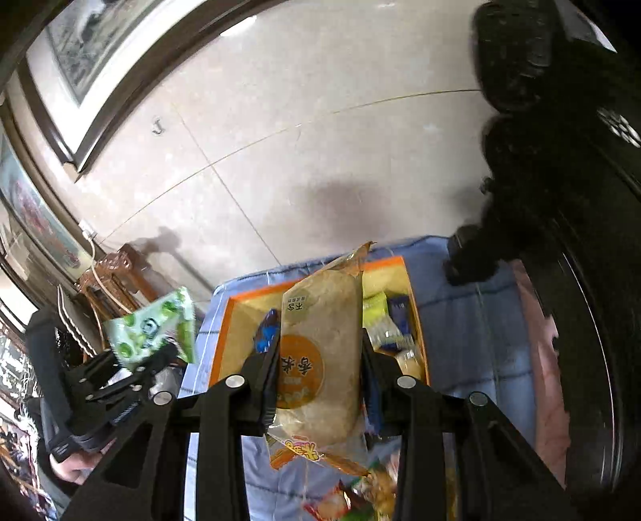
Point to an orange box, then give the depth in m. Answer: x=232, y=321, 0.441 m
